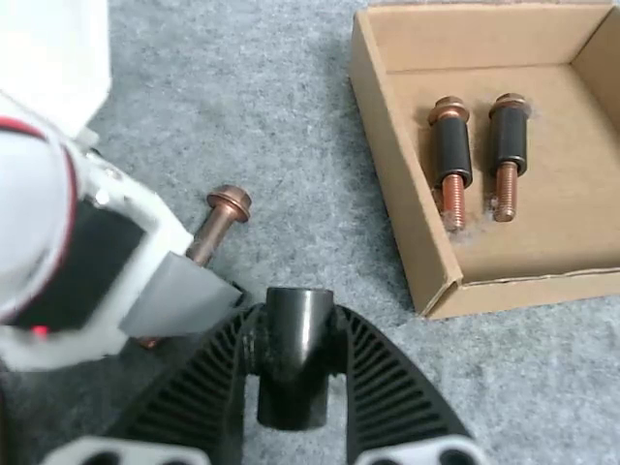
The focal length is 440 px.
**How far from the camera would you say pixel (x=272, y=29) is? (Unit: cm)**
26.6 cm

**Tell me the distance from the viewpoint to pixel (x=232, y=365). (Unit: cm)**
9.9 cm

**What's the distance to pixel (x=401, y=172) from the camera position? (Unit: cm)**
17.9 cm

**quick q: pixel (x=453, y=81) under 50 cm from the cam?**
yes

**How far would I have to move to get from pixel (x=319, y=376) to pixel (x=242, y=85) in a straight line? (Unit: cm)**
17.7 cm

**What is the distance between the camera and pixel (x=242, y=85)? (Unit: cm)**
23.9 cm

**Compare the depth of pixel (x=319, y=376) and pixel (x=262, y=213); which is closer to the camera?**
pixel (x=319, y=376)

